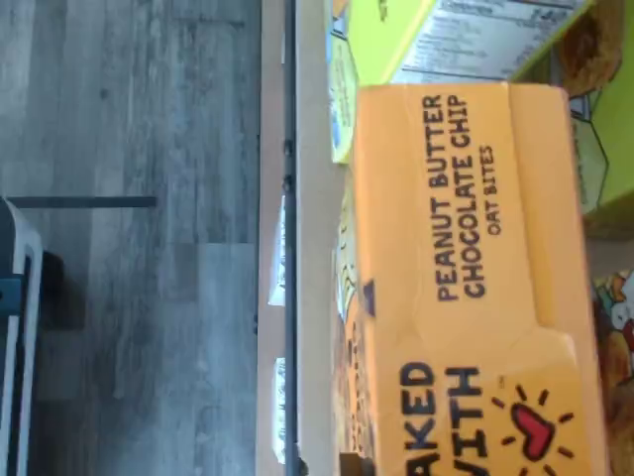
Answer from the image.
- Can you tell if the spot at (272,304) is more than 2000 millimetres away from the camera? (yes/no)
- no
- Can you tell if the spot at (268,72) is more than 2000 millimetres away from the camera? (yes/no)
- no
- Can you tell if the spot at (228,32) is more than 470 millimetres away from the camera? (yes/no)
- yes
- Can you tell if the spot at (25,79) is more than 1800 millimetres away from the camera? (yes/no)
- no
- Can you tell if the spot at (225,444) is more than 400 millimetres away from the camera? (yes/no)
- yes
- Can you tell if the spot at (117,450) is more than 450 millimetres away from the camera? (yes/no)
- yes
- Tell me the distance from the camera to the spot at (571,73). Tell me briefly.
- Depth: 278 millimetres.
